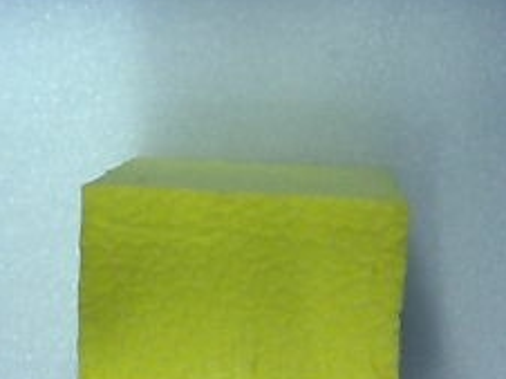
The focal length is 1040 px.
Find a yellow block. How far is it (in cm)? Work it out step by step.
Position in the image: (240, 285)
Endpoints: (79, 343), (397, 359)
Size in pixels = √((397 − 79)² + (359 − 343)²) = 318 px
Actual size ≈ 5.7 cm
Depth = focal length × actual size ÷ size in pixels = 1040 × 5.7 ÷ 318 = 18.6 cm
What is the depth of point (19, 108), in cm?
24.2
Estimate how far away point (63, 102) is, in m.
0.241
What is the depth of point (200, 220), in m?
0.190
